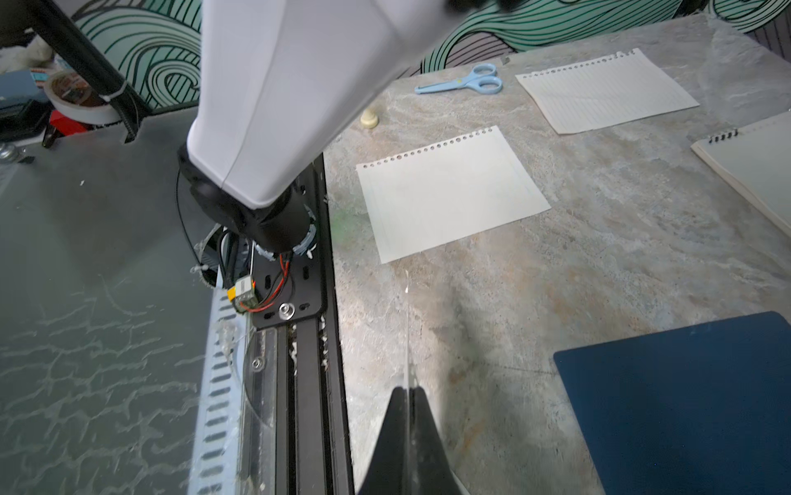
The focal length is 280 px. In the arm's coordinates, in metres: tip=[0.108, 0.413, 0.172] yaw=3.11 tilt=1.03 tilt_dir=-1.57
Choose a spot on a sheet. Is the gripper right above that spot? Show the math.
Sheet: at (407, 326)
Going straight down, the gripper lands at: (411, 423)
Gap right in the image ≈ -0.002 m
Gap up in the image ≈ 0.077 m
Image right, in the arm's axes = (cos(yaw), sin(yaw)) = (cos(3.11), sin(3.11)) = (-1.000, 0.032)
Image up, in the arm's axes = (-sin(yaw), cos(yaw)) = (-0.032, -1.000)
Move = gap right × image right + gap up × image up = -0.002 × (-1.000, 0.032) + 0.077 × (-0.032, -1.000) = (0.000, -0.077) m
New position = tip + move = (0.108, 0.413) + (0.000, -0.077) = (0.108, 0.336) m
Distance to move = √(0.000² + (-0.077)²) = 0.077 m
Lined up (within 0.02 m)? 0.077 ≥ 0.02, so no
